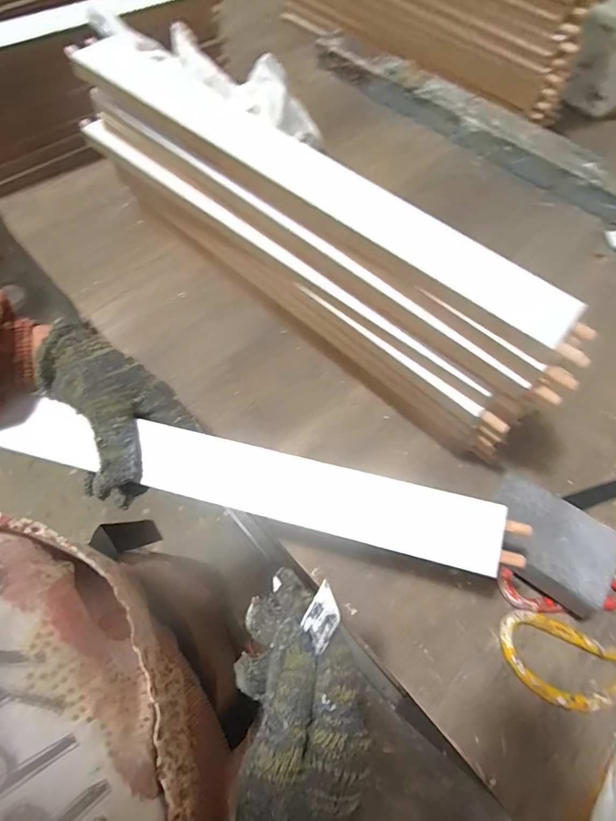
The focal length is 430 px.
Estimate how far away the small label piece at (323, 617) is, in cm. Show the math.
Edges: (326, 580), (318, 655)
Real size ≈ 3.9 cm
Size in the image = √((326 − 318)² + (655 − 580)²) = 75 px
Depth = focal length × real size ÷ size in the image = 430 × 3.9 ÷ 75 = 22.4 cm
